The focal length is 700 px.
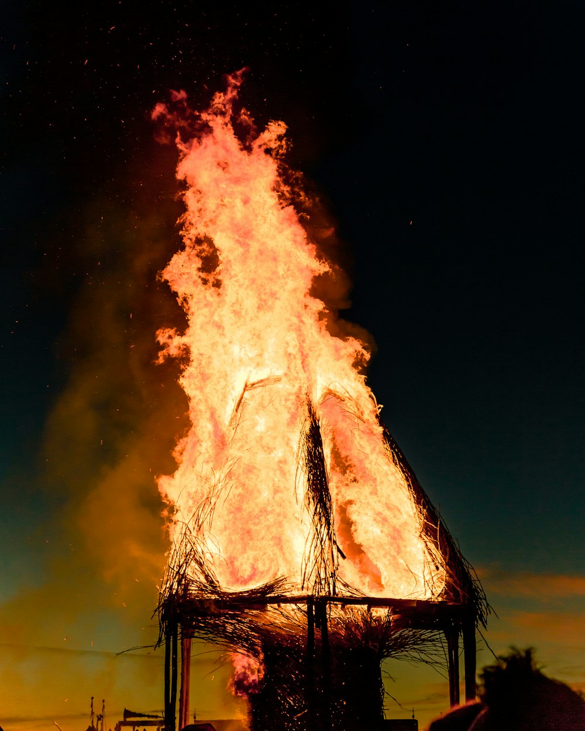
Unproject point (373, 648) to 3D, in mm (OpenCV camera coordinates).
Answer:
(1332, 4661, 11555)

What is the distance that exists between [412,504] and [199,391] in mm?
4450

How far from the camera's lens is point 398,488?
1263cm

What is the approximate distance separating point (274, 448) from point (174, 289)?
4344 millimetres

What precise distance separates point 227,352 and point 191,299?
1.57 metres

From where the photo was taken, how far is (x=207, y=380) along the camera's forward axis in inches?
527

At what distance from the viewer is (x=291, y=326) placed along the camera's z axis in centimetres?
1327

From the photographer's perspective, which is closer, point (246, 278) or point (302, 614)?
point (302, 614)

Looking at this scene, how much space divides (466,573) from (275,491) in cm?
353

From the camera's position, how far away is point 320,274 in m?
14.0

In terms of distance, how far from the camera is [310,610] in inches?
397

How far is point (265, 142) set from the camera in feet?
47.8

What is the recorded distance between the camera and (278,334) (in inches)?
523

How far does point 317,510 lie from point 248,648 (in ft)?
9.14

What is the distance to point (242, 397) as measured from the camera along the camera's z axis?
13.1 m

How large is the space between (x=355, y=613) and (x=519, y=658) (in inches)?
346

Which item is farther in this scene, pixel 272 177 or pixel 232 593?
pixel 272 177

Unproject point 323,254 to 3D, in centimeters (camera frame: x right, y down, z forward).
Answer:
(63, -226, 1425)

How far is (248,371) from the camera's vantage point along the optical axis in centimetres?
1326

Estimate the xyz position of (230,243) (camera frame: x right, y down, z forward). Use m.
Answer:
(-1.23, -2.42, 13.97)
